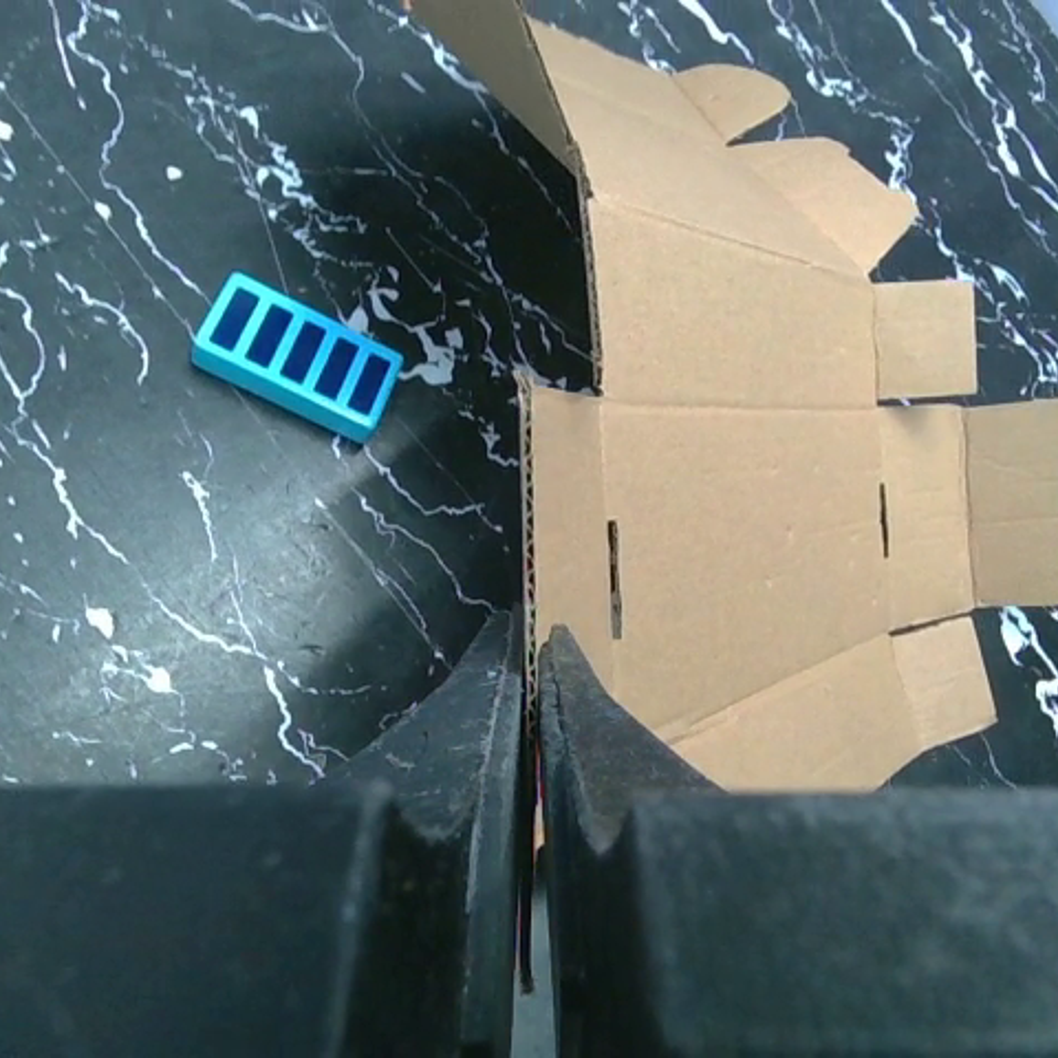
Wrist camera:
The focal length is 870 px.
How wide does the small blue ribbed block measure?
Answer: 0.031 meters.
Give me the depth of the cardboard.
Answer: 0.270 meters.
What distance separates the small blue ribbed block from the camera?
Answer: 0.260 meters.
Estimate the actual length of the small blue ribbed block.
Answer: 0.057 meters.
